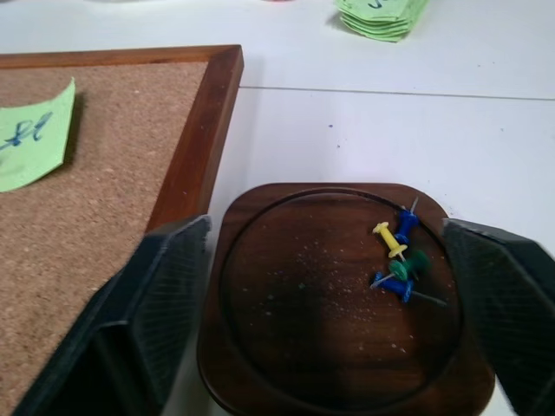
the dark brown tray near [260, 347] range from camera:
4.5 inches
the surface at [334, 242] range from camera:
5.5 inches
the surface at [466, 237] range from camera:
3.5 inches
